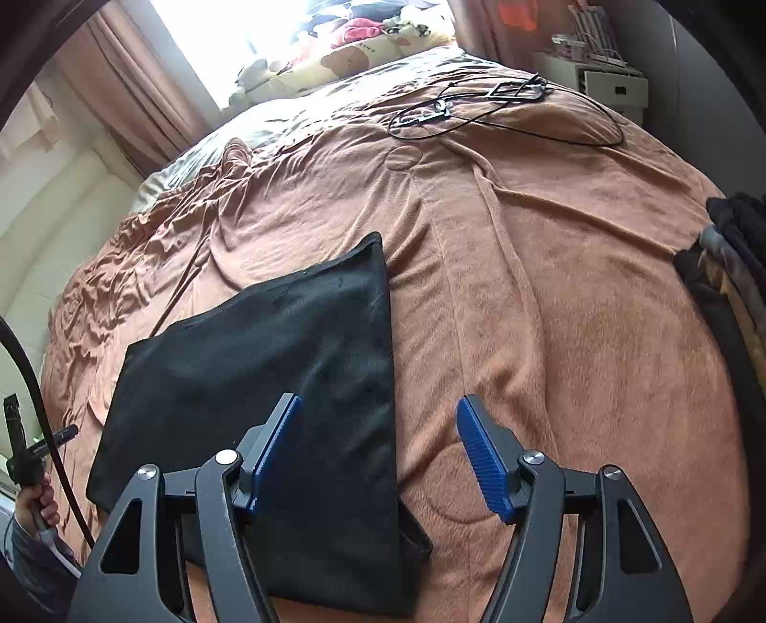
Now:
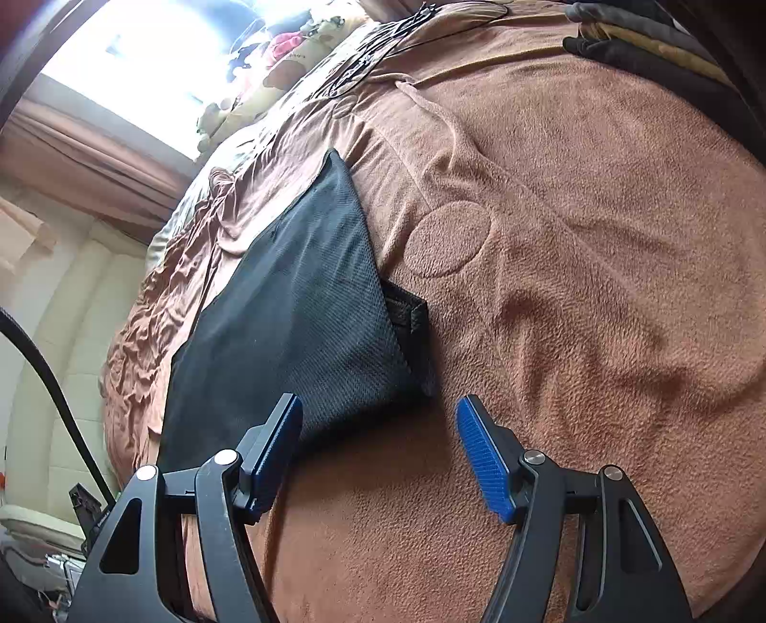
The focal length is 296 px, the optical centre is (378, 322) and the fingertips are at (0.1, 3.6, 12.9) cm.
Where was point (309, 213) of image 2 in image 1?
[328, 316]
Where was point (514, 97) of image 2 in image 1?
[603, 312]
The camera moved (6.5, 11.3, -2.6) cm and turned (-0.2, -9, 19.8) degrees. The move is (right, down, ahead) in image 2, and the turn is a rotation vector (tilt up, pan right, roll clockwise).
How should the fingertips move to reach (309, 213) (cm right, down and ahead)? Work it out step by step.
Same point in image 1: (328, 316)
Lens distortion: small
With the camera's turn undone = (328, 316) rotated by (0.2, 9, -19.8) degrees = (375, 324)
Disparity in y = 324 − 213 = 111 px
Pixels from centre = 324 − 322 = 2 px
Depth = (focal length × move down − pixels from centre × move ahead) / disparity = (296 × 11.3 − 2 × (-2.6)) / 111 = (3344.8 − (-5.2)) / 111 = 3350 / 111 = 30.2 cm
Right of the camera ≈ -7.5 cm
Down from the camera ≈ -12.0 cm
Offset = (right, down, depth) − fingertips = (-7.5, -12.0, 30.2) − (0.1, 3.6, 12.9) = (-7.6, -15.6, 17.3) cm
If I closed now, would that point be between the fingertips? no
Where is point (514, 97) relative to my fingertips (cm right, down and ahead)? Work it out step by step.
Same point in image 1: (603, 312)
Lens distortion: significant, but it mostly cancels in the depth
With the camera's turn undone = (603, 312) rotated by (0.2, 9, -19.8) degrees = (666, 214)
Disparity in x = 666 − 514 = 152 px
Pixels from centre = 666 − 378 = 288 px
Depth = (focal length × move right − pixels from centre × move ahead) / disparity = (296 × 6.5 − 288 × (-2.6)) / 152 = (1924 − (-748.8)) / 152 = 2672.8 / 152 = 17.6 cm
Right of the camera ≈ 11.6 cm
Down from the camera ≈ -19.2 cm
Offset = (right, down, depth) − fingertips = (11.6, -19.2, 17.6) − (0.1, 3.6, 12.9) = (11.5, -22.8, 4.7) cm
If I closed now, would that point be between the fingertips? no
